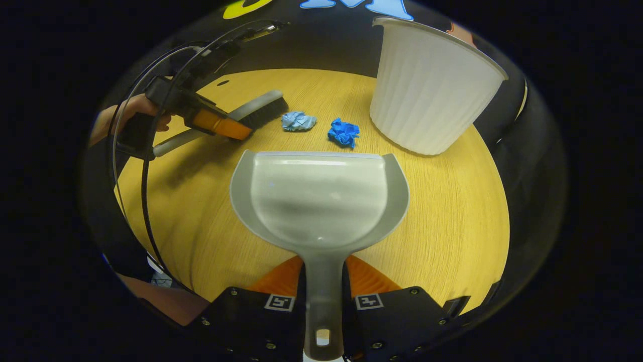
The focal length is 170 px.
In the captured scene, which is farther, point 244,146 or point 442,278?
point 244,146

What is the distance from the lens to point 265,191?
7.15 inches

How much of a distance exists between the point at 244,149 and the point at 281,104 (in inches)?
4.83

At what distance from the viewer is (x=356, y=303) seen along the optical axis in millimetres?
67

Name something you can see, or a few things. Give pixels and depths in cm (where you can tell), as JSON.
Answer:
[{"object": "dustpan", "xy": [319, 201], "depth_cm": 17.9}, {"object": "counter", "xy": [452, 211]}]

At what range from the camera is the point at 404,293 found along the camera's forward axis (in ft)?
0.224

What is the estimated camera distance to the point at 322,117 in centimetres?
28.1

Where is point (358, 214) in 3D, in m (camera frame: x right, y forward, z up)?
(0.044, 0.172, -0.021)

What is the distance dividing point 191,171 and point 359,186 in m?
0.286

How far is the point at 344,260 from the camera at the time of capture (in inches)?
4.87

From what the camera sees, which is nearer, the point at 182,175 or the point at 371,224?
the point at 371,224

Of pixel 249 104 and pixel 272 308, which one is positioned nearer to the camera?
pixel 272 308

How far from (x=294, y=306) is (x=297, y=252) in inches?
2.54

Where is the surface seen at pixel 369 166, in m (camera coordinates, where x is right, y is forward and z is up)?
(0.065, 0.194, 0.043)

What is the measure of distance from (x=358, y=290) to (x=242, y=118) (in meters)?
0.292

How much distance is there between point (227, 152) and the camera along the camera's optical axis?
250 millimetres

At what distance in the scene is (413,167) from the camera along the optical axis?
0.226 m

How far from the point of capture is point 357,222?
168mm
